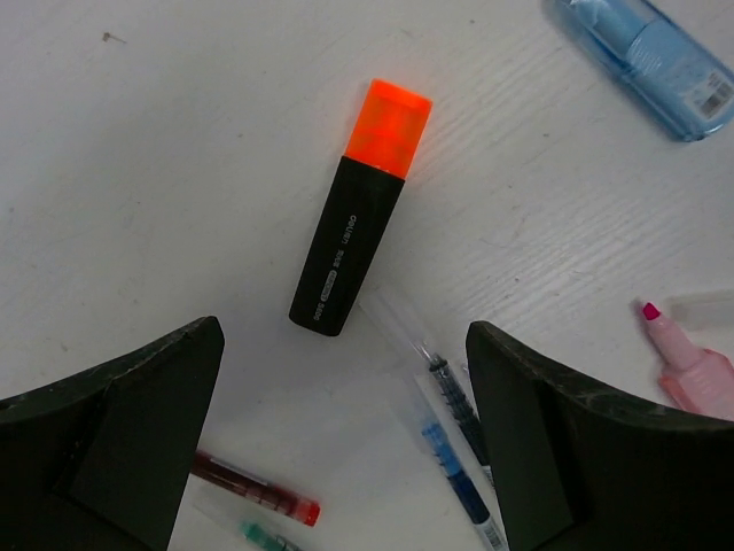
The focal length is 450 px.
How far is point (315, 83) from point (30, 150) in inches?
5.12

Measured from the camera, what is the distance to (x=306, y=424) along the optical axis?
21.2cm

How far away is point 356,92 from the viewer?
18.7 centimetres

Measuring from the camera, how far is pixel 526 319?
199 millimetres

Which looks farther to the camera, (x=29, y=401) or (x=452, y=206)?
(x=452, y=206)

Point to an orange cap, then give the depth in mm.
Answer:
[390,129], 173 mm

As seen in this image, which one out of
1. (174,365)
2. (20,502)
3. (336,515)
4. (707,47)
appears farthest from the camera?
(336,515)

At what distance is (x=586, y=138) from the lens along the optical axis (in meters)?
0.186

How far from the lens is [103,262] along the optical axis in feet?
0.668

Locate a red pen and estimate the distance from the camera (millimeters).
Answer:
(259, 487), 214 millimeters

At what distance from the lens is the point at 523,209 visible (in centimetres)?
19.2

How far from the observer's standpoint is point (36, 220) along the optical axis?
0.662 ft

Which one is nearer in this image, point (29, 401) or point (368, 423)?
point (29, 401)

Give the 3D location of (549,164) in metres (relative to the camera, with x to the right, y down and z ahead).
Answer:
(0.081, -0.048, 0.188)

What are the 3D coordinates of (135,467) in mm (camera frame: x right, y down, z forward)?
(-47, 40, 95)

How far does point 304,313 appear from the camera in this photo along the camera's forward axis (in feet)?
0.634

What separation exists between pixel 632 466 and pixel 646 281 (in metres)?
0.162

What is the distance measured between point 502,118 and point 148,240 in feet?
0.533

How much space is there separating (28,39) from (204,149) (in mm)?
87
